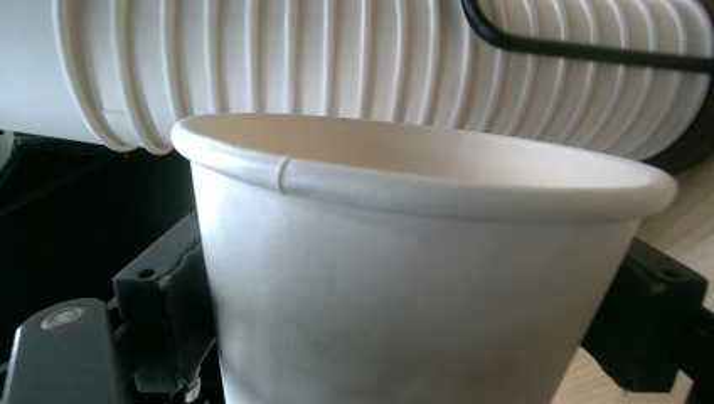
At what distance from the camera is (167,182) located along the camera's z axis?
1.496 meters

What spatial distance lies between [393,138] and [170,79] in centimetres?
8.5

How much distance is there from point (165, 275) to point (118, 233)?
1.668 meters

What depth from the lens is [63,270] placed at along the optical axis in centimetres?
141.7

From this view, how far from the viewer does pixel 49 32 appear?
0.419 ft

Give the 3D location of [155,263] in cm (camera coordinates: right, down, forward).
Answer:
(-3.6, 1.1, 6.6)

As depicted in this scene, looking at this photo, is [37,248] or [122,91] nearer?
[122,91]

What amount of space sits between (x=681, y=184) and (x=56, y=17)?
0.279m

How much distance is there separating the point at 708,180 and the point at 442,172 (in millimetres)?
147

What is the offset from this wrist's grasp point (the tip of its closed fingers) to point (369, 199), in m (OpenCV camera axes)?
(-0.007, -0.007, -0.069)

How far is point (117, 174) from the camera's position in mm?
1503

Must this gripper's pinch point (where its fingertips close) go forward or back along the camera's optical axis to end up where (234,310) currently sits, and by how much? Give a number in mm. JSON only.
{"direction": "back", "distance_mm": 50}

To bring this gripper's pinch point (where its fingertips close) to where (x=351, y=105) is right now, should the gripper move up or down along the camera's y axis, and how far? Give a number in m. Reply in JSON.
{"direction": "up", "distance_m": 0.045}

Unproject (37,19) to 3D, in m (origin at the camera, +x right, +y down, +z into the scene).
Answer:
(-0.110, -0.063, 0.126)

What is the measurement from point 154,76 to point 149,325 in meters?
0.106

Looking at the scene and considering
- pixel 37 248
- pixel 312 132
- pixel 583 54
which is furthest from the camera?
pixel 37 248

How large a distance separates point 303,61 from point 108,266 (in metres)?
1.638

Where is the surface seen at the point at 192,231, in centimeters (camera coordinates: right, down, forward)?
(-3.5, 0.6, 7.8)

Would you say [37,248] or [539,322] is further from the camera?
[37,248]

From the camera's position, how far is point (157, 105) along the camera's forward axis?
142mm

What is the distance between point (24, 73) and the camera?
135mm

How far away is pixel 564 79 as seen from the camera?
0.496 feet

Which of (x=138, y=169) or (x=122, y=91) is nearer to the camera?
(x=122, y=91)

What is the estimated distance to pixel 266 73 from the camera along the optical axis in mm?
138

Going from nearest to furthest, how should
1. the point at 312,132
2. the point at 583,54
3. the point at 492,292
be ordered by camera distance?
1. the point at 492,292
2. the point at 312,132
3. the point at 583,54

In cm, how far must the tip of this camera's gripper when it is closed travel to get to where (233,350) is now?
5.9

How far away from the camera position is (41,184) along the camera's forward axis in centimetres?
144.3
